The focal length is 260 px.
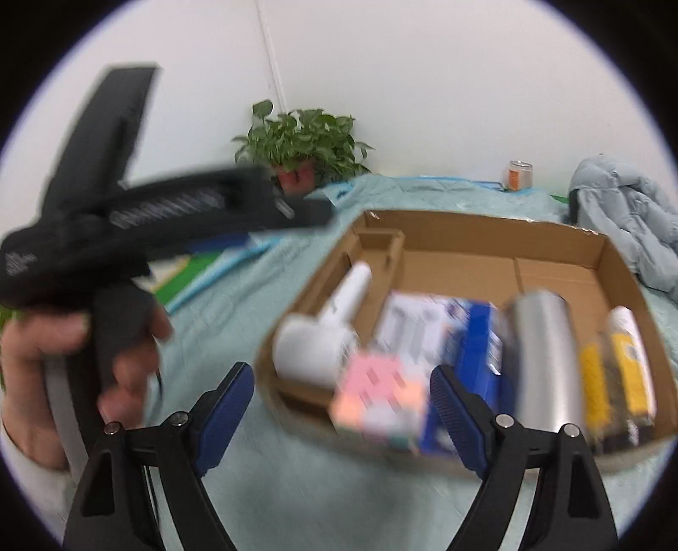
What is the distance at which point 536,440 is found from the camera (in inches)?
2.16

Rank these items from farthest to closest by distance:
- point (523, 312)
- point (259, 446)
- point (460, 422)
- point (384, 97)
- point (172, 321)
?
point (384, 97) > point (172, 321) > point (259, 446) > point (523, 312) > point (460, 422)

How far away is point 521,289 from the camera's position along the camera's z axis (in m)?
0.32

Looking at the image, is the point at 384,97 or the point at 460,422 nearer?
the point at 460,422

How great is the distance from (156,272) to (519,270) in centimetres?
87.0

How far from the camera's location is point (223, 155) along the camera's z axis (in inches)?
29.49

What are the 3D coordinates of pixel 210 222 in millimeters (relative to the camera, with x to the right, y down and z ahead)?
(-55, -29, 96)

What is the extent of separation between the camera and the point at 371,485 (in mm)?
188

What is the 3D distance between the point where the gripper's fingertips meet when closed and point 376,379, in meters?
0.06

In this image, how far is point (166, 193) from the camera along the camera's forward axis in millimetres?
84

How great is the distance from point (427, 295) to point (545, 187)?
795mm

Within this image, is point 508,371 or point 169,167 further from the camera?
point 169,167

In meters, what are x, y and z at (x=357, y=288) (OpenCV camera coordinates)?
(0.018, -0.004, 0.298)

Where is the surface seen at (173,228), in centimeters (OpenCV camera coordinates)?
(-6.7, -2.5, 8.7)

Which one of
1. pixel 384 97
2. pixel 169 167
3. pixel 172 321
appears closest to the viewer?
pixel 172 321

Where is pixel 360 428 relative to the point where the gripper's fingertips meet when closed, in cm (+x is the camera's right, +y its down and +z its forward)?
(1.1, 4.9, 1.8)

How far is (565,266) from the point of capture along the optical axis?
327mm

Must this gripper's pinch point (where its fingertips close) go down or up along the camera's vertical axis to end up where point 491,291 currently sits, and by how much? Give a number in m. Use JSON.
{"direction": "up", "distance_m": 0.037}

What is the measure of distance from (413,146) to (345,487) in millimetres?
987

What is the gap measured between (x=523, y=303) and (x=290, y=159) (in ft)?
2.69

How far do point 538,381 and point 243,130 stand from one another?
105.3 centimetres

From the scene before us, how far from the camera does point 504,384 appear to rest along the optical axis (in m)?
0.17

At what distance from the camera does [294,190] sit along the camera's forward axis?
0.91 metres

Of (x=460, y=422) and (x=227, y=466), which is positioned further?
(x=227, y=466)

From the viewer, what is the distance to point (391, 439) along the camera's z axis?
144 mm

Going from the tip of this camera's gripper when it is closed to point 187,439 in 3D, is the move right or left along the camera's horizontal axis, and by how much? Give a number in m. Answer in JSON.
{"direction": "left", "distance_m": 0.049}

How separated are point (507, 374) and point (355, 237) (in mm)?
312
